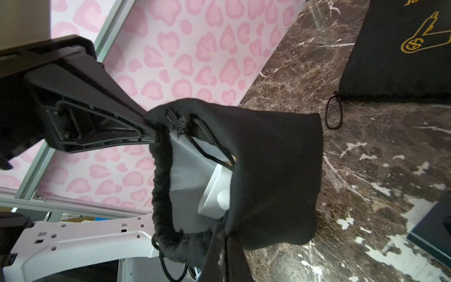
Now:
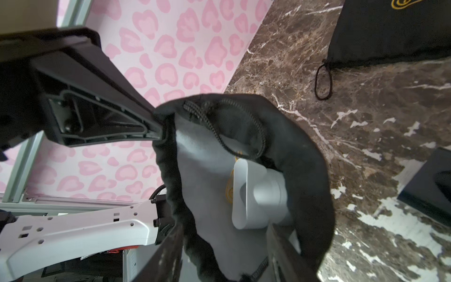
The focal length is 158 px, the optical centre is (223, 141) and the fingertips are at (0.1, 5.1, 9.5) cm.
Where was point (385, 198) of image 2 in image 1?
[394, 235]
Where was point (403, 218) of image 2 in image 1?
[412, 258]
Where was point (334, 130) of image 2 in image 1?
[343, 160]
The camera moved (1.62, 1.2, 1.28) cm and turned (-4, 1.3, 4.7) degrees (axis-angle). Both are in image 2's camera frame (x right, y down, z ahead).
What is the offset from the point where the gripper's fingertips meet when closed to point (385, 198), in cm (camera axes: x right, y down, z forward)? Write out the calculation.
Same point in image 1: (394, 235)
Lens distortion: small
With the camera's turn undone = (394, 235) rotated by (4, -1.3, -4.7) degrees = (387, 206)
Parallax in y = 206 - 198 = 8 px, too small to triangulate
Estimated depth ~ 20.5 cm
Right of the camera ~ 21.1 cm
Down from the camera ~ 6.9 cm
From the fingertips = (right, down, depth) - fingertips = (21.1, 6.9, 20.5) - (0.1, 5.1, 9.5) = (21.0, 1.8, 11.0) cm
Between the fingers? no
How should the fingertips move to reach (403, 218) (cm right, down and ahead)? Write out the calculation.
Same point in image 1: (412, 258)
Lens distortion: small
With the camera's turn undone = (412, 258) rotated by (4, -1.3, -4.7) degrees = (404, 225)
Parallax in y = 225 - 218 = 7 px, too small to triangulate
Estimated depth ~ 19.0 cm
Right of the camera ~ 21.7 cm
Down from the camera ~ 8.7 cm
From the fingertips = (right, down, depth) - fingertips = (21.7, 8.7, 19.0) - (0.1, 5.1, 9.5) = (21.6, 3.6, 9.5) cm
Between the fingers? no
